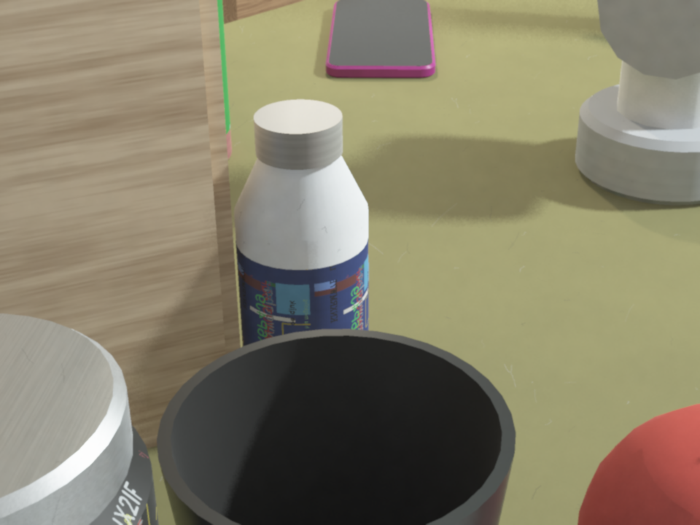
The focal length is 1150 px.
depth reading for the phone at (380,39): 30.7 inches.
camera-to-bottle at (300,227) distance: 15.1 inches.
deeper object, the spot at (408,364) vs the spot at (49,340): The spot at (408,364).
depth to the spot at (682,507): 11.2 inches.
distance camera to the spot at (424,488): 11.5 inches.
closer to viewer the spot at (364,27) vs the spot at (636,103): The spot at (636,103).
